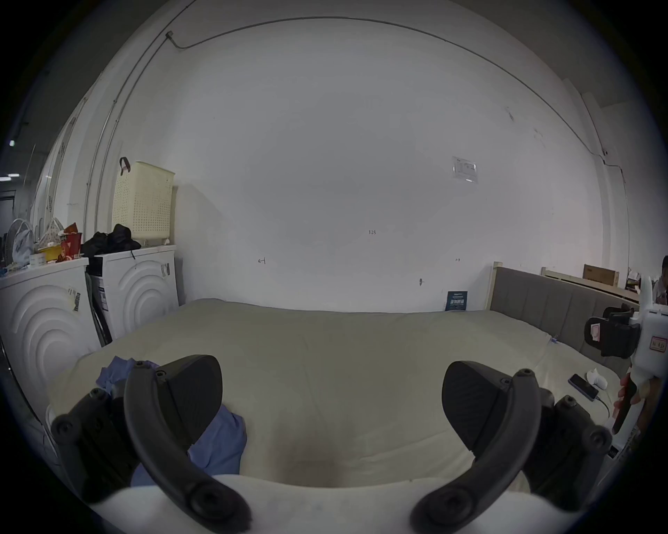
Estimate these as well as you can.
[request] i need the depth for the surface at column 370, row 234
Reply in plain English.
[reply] It's 111.9cm away.
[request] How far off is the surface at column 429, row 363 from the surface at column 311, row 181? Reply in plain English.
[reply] It comes to 106.8cm.
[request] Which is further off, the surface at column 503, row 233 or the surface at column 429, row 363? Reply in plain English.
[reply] The surface at column 503, row 233.
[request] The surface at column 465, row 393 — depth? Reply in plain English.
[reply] Roughly 6.1cm.
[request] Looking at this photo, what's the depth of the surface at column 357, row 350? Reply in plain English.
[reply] 68.2cm from the camera.
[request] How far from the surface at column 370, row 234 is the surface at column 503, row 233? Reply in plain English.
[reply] 108.8cm or so.
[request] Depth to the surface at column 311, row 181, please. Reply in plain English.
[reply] I'd estimate 106.9cm.
